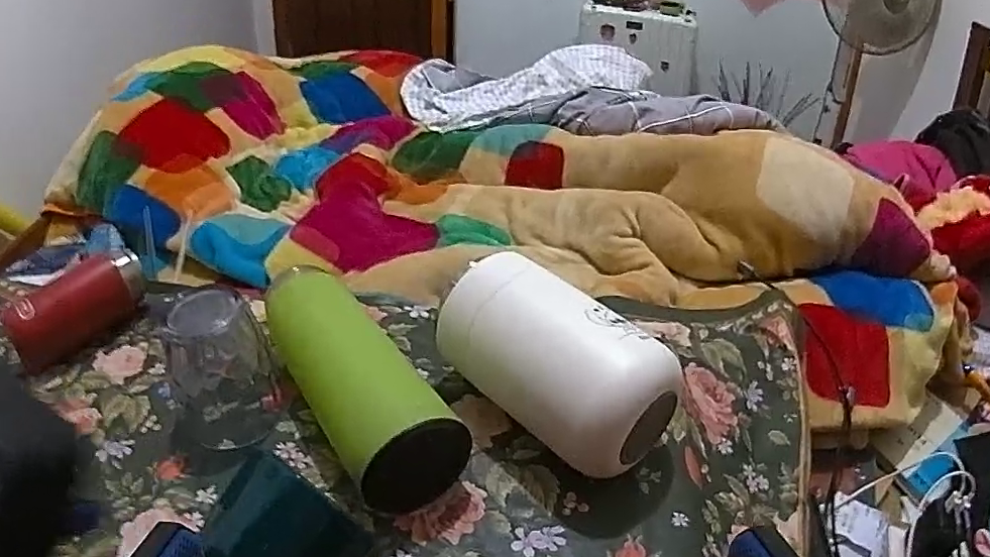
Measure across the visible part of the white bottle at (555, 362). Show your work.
True span ~ 7.6 cm
Opposite edges: (518, 421), (595, 302)
Span in pixels = sqrt((595 - 518)**2 + (421 - 302)**2) = 142 px
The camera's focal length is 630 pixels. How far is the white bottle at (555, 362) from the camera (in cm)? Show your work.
Distance from the camera = focal length * true span / span in pixels = 630 * 7.6 / 142 = 33.7 cm
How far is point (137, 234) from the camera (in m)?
0.693
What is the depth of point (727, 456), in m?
0.395
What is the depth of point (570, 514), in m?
0.325
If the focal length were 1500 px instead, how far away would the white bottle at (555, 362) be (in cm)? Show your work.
Distance from the camera = focal length * true span / span in pixels = 1500 * 7.6 / 142 = 80.3 cm
